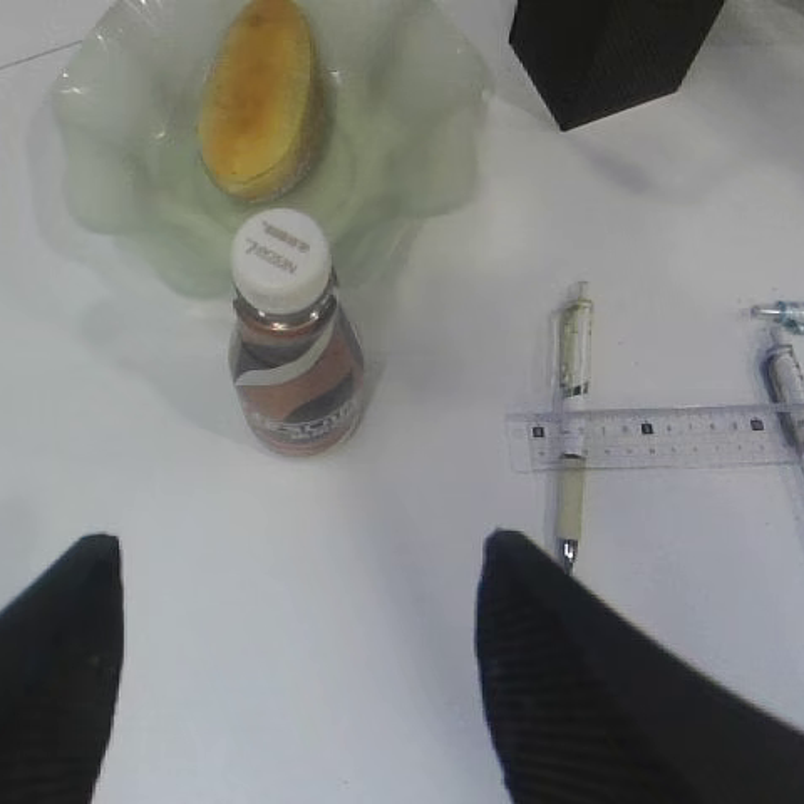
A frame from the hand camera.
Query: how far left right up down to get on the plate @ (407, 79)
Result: Right: 62 millimeters and up: 61 millimeters
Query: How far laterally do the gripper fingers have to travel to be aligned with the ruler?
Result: Right: 206 millimeters
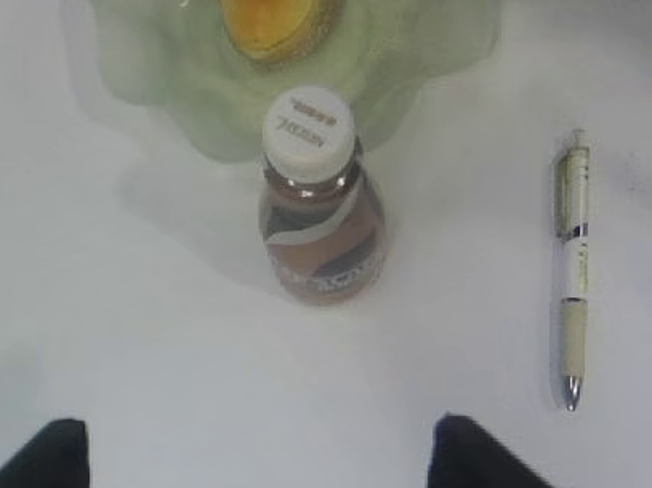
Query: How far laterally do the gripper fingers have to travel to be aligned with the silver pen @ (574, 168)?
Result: Right: 168 millimeters
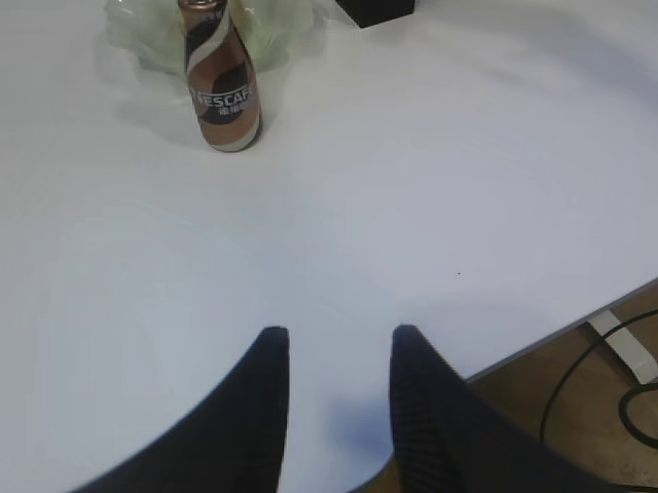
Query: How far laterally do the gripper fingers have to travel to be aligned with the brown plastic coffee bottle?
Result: Left: 91 millimeters
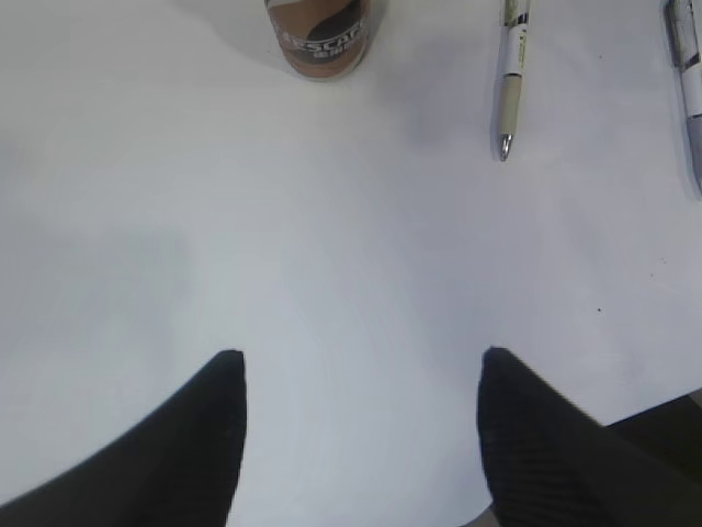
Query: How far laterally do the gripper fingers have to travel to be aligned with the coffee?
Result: Left: 19 millimeters
